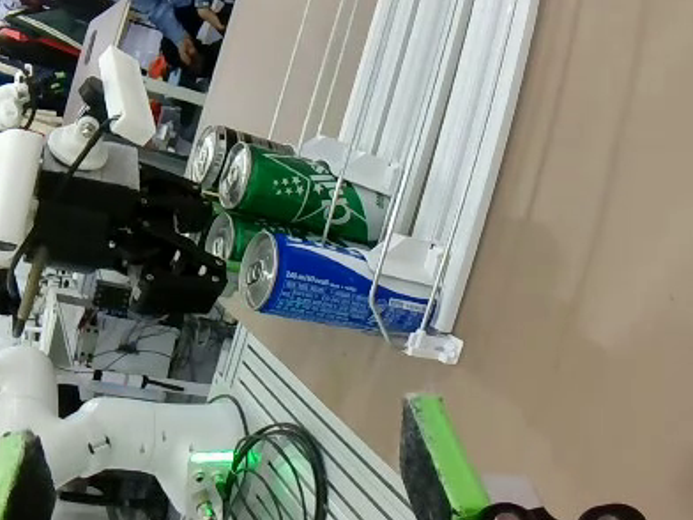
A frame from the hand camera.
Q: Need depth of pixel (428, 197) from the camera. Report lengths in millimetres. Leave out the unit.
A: 490
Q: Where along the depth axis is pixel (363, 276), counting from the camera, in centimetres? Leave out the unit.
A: 41.5
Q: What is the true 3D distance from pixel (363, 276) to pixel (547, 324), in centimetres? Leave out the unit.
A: 12.1
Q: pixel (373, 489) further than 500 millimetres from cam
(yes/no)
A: Yes.
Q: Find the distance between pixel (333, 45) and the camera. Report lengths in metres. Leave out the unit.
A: 0.677
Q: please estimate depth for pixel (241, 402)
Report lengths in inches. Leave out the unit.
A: 39.6
